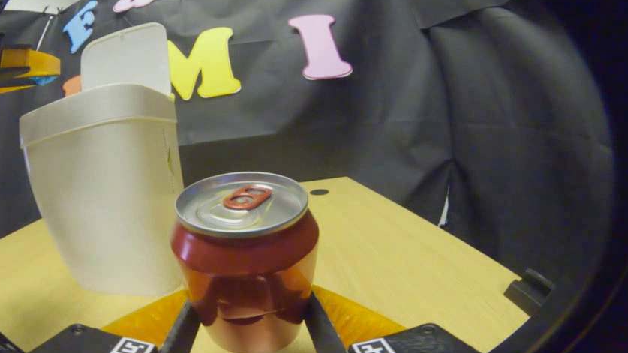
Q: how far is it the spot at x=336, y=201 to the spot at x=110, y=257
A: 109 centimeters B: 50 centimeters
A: B
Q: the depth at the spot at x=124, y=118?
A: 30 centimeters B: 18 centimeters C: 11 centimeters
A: B
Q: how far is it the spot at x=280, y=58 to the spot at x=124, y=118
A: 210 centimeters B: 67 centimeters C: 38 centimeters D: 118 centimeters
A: B
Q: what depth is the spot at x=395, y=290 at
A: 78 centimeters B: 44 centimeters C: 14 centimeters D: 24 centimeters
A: D
